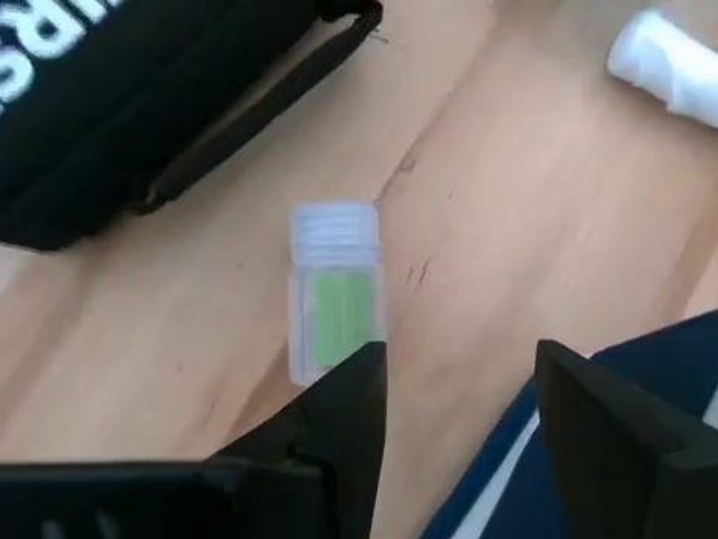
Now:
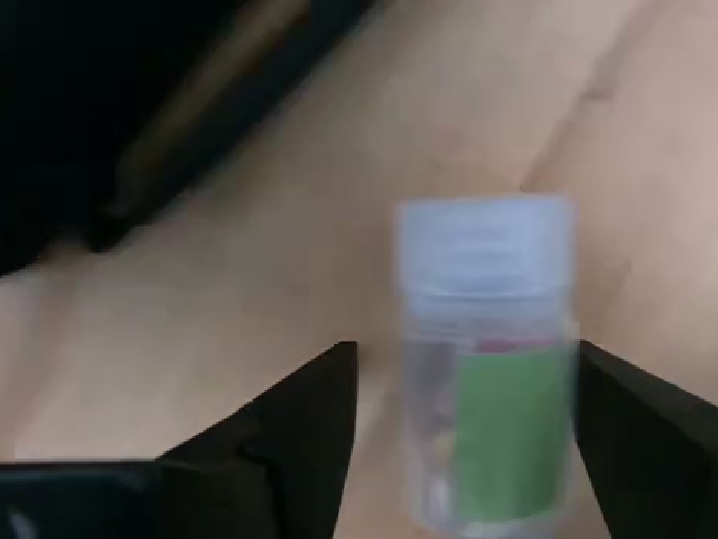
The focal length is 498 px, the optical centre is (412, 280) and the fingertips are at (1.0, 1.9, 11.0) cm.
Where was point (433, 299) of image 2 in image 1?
[311, 248]
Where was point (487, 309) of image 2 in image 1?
[337, 250]
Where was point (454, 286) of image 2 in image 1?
[321, 239]
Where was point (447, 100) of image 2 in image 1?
[322, 167]
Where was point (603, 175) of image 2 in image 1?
[410, 212]
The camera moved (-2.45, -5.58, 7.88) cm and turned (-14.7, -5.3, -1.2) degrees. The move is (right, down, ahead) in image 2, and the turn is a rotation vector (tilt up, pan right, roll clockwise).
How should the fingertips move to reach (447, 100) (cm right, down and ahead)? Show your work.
Match in image 1: (322, 167)
Lens distortion: small
Corrected for the turn = (322, 167) rotated by (14.7, 5.3, 1.2) degrees = (367, 22)
Shift in x = 367 − 447 = -80 px
Pixels from centre = 367 − 412 = -45 px
Depth = (focal length × move right − pixels from centre × move ahead) / shift = (498 × (-2.45) − (-45) × 7.88) / (-80) = (-1220.1 − (-354.6)) / (-80) = -865.5 / (-80) = 10.8 cm
Right of the camera = (x − centre x) × depth / focal length = (447 − 412) × 10.8 / 498 = 0.8 cm
Down from the camera = (y − centre y) × depth / focal length = (100 − 280) × 10.8 / 498 = -3.9 cm
Offset = (right, down, depth) − fingertips = (0.8, -3.9, 10.8) − (1.0, 1.9, 11.0) = (-0.2, -5.8, -0.2) cm
Is that point where the fingertips would close? no
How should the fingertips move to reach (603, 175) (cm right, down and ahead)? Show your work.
Match in image 1: (410, 212)
Lens distortion: small
Corrected for the turn = (410, 212) rotated by (14.7, 5.3, 1.2) degrees = (461, 74)
Shift in x = 461 − 603 = -142 px
Pixels from centre = 461 − 412 = 49 px
Depth = (focal length × move right − pixels from centre × move ahead) / shift = (498 × (-2.45) − 49 × 7.88) / (-142) = (-1220.1 − 386.12) / (-142) = -1606.22 / (-142) = 11.3 cm
Right of the camera = (x − centre x) × depth / focal length = (603 − 412) × 11.3 / 498 = 4.3 cm
Down from the camera = (y − centre y) × depth / focal length = (175 − 280) × 11.3 / 498 = -2.4 cm
Offset = (right, down, depth) − fingertips = (4.3, -2.4, 11.3) − (1.0, 1.9, 11.0) = (3.3, -4.3, 0.3) cm
Is that point where the fingertips would close? no
